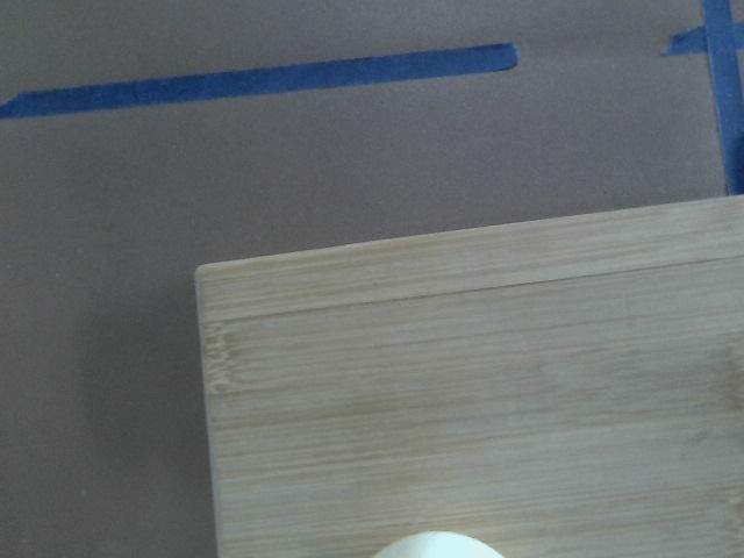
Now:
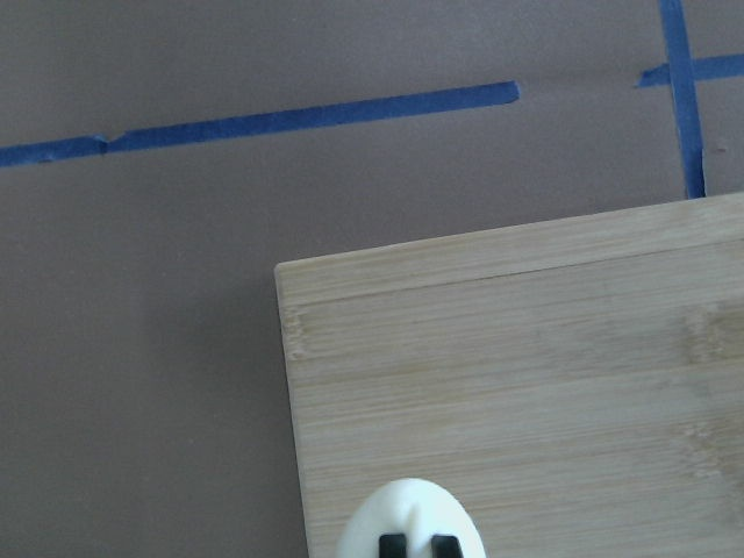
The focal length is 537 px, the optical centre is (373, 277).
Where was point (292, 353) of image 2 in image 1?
[213, 385]
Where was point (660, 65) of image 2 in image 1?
[695, 29]
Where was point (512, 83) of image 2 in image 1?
[509, 45]
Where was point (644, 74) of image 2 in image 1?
[675, 40]
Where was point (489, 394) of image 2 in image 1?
[473, 445]
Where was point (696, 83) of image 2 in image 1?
[738, 52]
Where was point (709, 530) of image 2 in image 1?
out of view
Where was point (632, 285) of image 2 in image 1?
[662, 304]
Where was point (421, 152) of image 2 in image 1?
[393, 129]
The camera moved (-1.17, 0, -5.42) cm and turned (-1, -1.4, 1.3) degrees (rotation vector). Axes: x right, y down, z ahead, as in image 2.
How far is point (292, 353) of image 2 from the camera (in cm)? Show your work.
Match in image 1: (213, 385)
Lens distortion: small
With the camera's turn undone = (213, 385) rotated by (1, 1.4, -1.3) degrees = (230, 378)
Disparity in x = 230 - 292 = -62 px
Pixels from centre = 230 - 373 = -143 px
Depth = (focal length × move right - pixels from centre × move ahead) / disparity = (537 × (-1.17) - (-143) × (-5.42)) / (-62) = (-628.29 - 775.06) / (-62) = -1403.35 / (-62) = 22.6 cm
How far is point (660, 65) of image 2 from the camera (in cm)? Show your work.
Match in image 1: (695, 29)
Lens distortion: small
With the camera's turn undone = (695, 29) rotated by (1, 1.4, -1.3) degrees = (710, 6)
Disparity in y = 6 - 65 = -59 px
Pixels from centre = 6 - 277 = -271 px
Depth = (focal length × move down - pixels from centre × move ahead) / disparity = (537 × 0 - (-271) × (-5.42)) / (-59) = (0 - 1468.82) / (-59) = -1468.82 / (-59) = 24.9 cm
